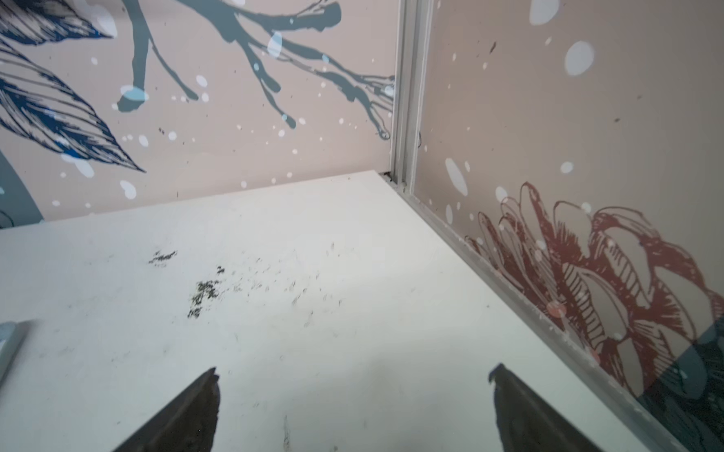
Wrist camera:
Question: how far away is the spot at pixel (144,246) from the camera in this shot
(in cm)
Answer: 33.8 centimetres

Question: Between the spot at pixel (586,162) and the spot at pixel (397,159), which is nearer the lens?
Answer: the spot at pixel (586,162)

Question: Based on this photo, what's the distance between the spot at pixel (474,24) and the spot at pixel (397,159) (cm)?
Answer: 24.4 centimetres

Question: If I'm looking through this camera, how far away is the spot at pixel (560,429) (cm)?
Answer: 6.8 centimetres

